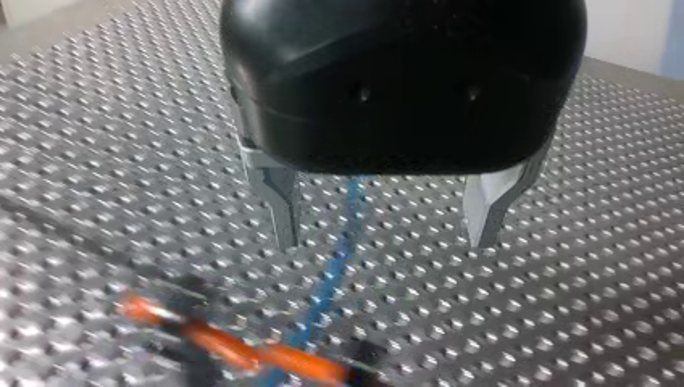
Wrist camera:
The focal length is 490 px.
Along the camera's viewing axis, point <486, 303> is 11.7 in out.
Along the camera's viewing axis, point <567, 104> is 20.0 in out.
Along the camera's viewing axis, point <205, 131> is 15.2 in out.
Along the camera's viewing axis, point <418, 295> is 11.5 in out.
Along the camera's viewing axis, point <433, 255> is 12.6 in out.
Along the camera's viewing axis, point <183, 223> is 12.2 in out.
